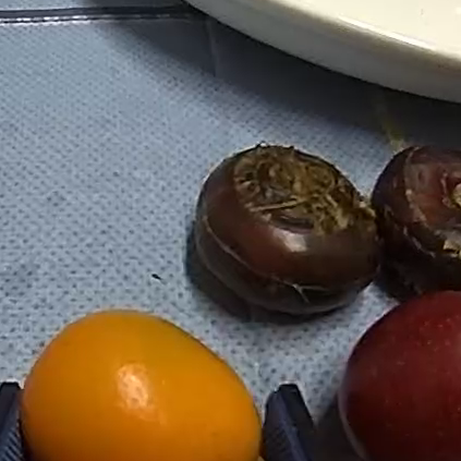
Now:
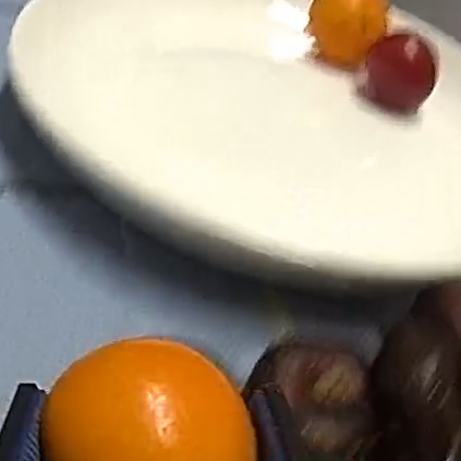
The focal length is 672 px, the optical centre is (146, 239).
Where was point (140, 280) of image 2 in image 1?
[235, 99]
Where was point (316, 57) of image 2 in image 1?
out of view
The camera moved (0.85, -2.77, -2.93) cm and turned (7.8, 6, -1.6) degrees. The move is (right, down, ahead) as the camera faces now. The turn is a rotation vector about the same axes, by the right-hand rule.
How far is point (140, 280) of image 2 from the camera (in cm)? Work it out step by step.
Match in image 1: (235, 99)
Lens distortion: small
Without the rotation = (235, 99) rotated by (-7.8, -6, 1.6) degrees = (166, 195)
Disparity in y = 195 - 280 = -85 px
Pixels from centre = 195 - 239 = -44 px
Depth = (focal length * move down - pixels from centre * move ahead) / disparity = (672 * (-2.77) - (-44) * (-2.93)) / (-85) = (-1861.44 - 128.92) / (-85) = -1990.36 / (-85) = 23.4 cm
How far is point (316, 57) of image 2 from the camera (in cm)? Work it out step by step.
Match in image 1: out of view, so can't triangulate
Depth ~ 35.9 cm
